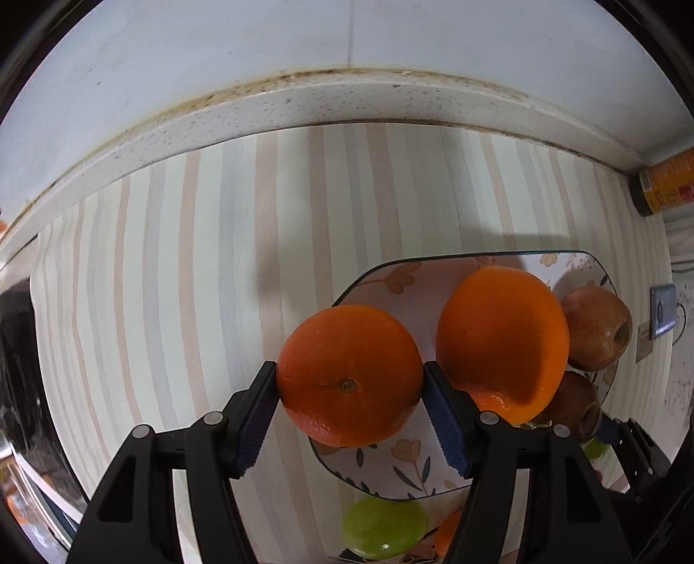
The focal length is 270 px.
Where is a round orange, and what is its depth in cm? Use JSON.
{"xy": [350, 375], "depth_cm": 8.9}
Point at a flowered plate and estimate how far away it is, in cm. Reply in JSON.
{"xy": [403, 286], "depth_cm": 14.7}
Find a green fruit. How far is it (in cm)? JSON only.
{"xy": [369, 523], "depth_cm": 12.5}
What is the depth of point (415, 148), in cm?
18.2
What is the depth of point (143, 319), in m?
0.172
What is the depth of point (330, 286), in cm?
17.7
